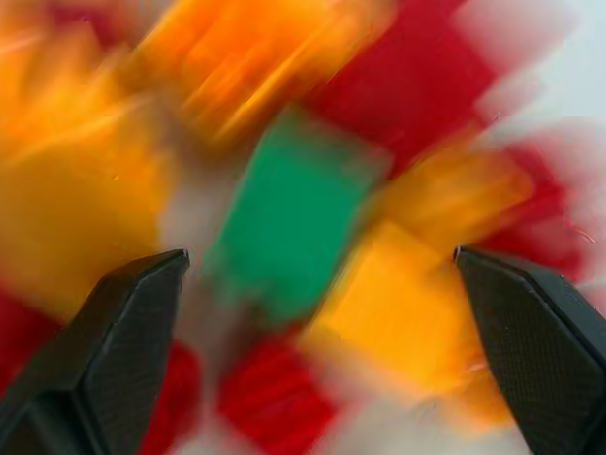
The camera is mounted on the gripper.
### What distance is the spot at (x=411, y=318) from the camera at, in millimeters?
The spot at (x=411, y=318) sits about 101 mm away.

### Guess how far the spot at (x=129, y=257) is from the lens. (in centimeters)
8.9 cm or so.

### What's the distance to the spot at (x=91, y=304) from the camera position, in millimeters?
69 mm, roughly.

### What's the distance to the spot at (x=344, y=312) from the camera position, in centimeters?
I'd estimate 9.9 cm.

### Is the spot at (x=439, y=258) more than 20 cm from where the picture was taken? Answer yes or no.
No

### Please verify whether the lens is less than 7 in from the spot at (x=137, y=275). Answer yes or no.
Yes

